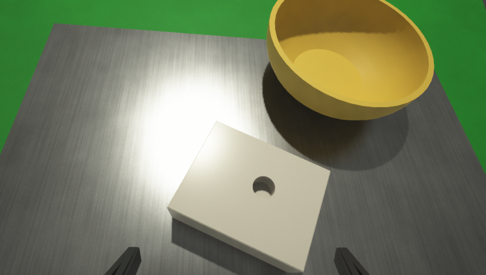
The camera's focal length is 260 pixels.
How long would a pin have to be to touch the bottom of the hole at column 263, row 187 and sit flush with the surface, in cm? 1.1
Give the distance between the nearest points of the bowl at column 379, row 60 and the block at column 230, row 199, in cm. 3.9
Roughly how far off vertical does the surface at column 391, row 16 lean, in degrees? 2
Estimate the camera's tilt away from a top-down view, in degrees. 29
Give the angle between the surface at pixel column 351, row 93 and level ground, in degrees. 0
